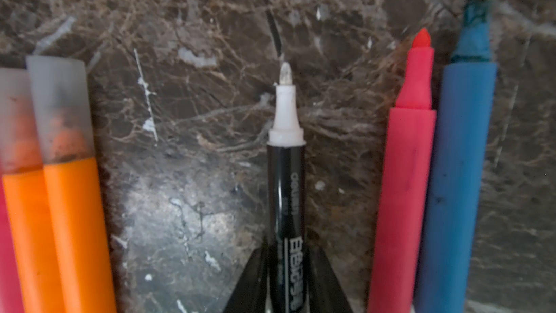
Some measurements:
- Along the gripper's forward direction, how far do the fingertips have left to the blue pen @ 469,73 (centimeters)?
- 1.3 centimeters
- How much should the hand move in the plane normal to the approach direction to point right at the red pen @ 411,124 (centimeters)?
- right 4.1 centimeters; up 5.5 centimeters
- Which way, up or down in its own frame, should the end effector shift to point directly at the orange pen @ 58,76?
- up
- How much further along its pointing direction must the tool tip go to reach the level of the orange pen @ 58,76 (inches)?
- 0.7 inches
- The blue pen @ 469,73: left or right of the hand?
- right
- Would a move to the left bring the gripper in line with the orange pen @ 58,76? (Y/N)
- Y
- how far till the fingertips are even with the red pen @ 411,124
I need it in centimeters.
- 0.7 centimeters
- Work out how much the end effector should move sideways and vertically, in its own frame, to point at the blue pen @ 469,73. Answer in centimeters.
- right 6.0 centimeters; up 7.0 centimeters
